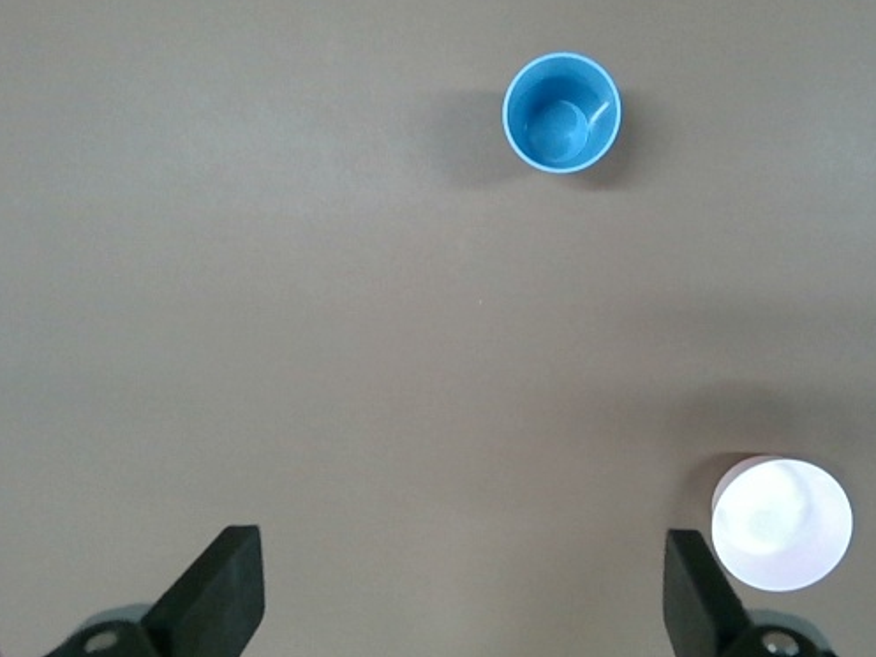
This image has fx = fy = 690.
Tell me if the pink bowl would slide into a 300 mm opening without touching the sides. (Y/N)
Y
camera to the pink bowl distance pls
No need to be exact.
614 mm
